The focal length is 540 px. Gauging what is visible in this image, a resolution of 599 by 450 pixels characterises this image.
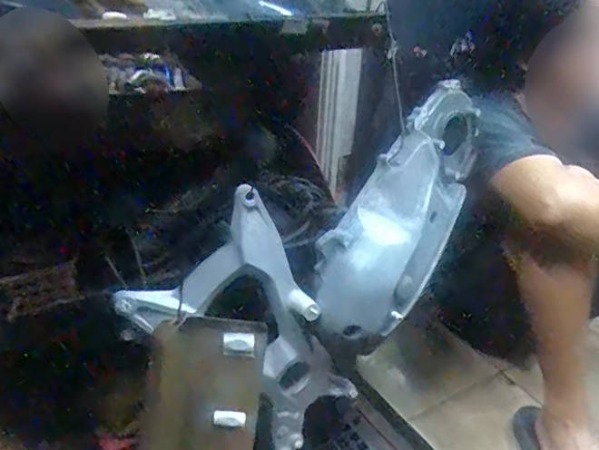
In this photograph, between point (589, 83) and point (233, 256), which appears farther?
point (589, 83)

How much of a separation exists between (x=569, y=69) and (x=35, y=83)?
3.041 ft

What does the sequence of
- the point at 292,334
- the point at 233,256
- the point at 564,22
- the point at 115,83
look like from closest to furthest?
the point at 115,83 < the point at 233,256 < the point at 292,334 < the point at 564,22

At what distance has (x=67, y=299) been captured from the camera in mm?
653

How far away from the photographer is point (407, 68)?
1025 millimetres

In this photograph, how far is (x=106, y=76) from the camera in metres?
0.500

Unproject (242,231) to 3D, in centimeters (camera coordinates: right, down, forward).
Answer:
(-7.0, 0.8, 67.2)

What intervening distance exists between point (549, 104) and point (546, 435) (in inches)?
23.48

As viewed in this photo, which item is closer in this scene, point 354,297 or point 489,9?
point 354,297

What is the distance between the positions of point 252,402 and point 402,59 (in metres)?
0.680

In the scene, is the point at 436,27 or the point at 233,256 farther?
the point at 436,27

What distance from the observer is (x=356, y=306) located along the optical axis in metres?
0.715

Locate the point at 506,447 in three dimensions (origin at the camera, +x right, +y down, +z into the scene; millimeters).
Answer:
(369, 397, 966)

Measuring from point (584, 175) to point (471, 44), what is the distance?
1.172 feet

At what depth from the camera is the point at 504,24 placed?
101.8 centimetres

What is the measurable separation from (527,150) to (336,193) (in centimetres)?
35.5

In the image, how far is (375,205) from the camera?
29.13 inches

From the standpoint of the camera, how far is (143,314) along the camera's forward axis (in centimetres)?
64.2

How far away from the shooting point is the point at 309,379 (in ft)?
2.632

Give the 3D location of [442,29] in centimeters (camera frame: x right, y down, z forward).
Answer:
(26.5, -36.3, 100.6)

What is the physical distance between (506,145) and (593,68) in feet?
0.976

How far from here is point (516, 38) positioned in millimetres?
1030

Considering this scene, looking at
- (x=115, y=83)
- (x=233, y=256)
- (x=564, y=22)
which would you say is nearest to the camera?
(x=115, y=83)
